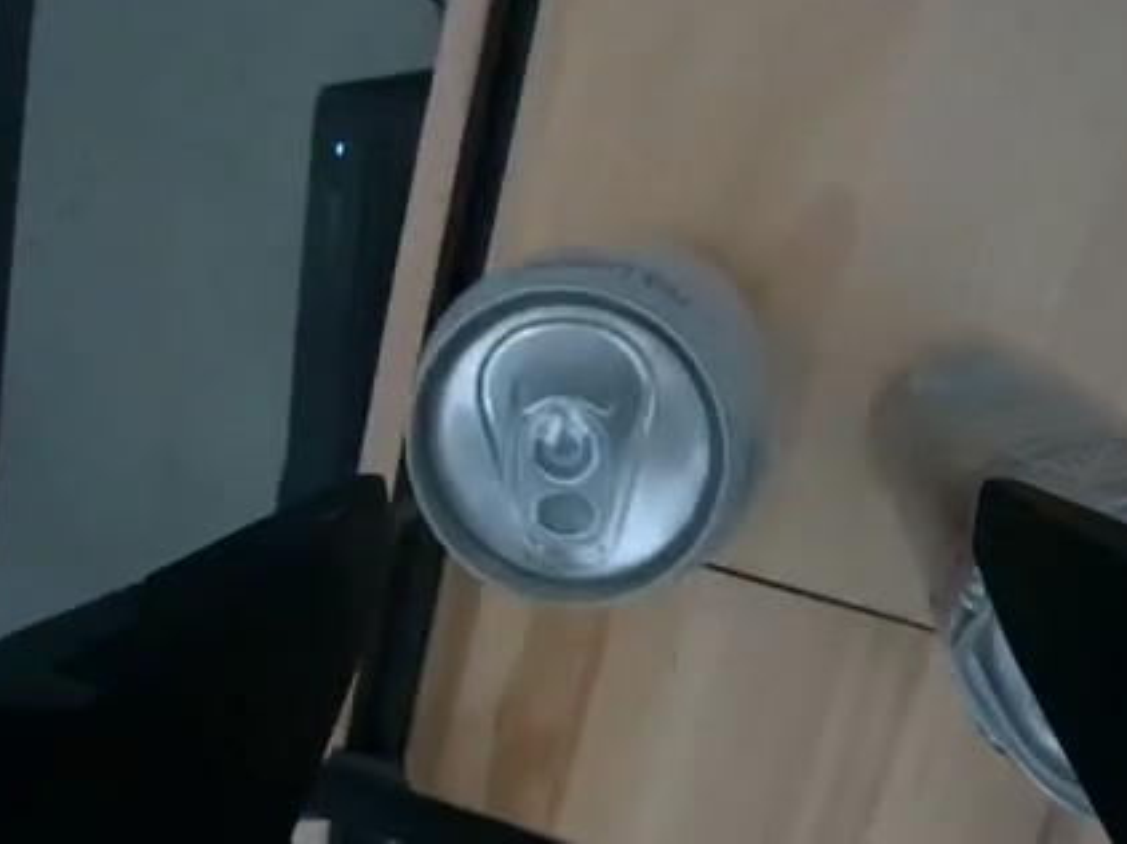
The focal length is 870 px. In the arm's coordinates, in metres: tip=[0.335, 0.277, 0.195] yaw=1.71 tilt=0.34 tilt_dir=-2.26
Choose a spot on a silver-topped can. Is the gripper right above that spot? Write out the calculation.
Silver-topped can: pixel (588, 428)
Where the gripper would land: (726, 463)
Offset right in the image ≈ -0.022 m
Offset up in the image ≈ 0.006 m
Image right, in the arm's axes = (cos(yaw), sin(yaw)) = (cos(1.71), sin(1.71)) = (-0.139, 0.990)
Image up, in the arm's axes = (-sin(yaw), cos(yaw)) = (-0.990, -0.139)
Move = offset right * image right + offset up * image up = -0.022 * (-0.139, 0.990) + 0.006 * (-0.990, -0.139) = (-0.003, -0.023) m
Goal = tip + move = (0.335, 0.277) + (-0.003, -0.023) = (0.332, 0.254) m
Distance to move = sqrt((-0.003)^2 + (-0.023)^2) = 0.023 m
Lined up (within 0.02 m)? 0.023 >= 0.02, so no
